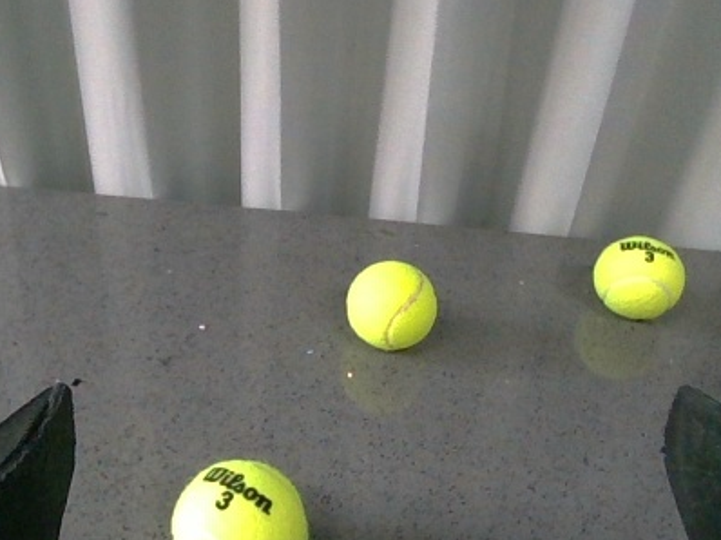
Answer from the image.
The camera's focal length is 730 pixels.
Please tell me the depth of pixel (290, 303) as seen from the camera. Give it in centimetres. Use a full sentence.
Along the camera's viewing axis, pixel (290, 303) is 59.7 centimetres out.
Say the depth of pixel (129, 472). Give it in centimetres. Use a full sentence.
Pixel (129, 472) has a depth from the camera of 42.8 centimetres.
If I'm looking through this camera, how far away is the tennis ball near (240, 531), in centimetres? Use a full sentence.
The distance from the camera to the tennis ball near (240, 531) is 33.6 centimetres.
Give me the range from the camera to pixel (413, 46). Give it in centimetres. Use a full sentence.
The distance from the camera to pixel (413, 46) is 64.3 centimetres.
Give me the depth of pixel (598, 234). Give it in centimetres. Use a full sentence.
Measured from the camera, pixel (598, 234) is 75.2 centimetres away.
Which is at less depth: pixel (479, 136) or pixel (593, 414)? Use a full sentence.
Between pixel (479, 136) and pixel (593, 414), the lens is nearest to pixel (593, 414).
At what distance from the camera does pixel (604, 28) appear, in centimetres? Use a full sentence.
The distance from the camera to pixel (604, 28) is 62.3 centimetres.
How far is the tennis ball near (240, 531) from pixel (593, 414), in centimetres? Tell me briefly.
Straight-line distance, the tennis ball near (240, 531) to pixel (593, 414): 28.4 centimetres.
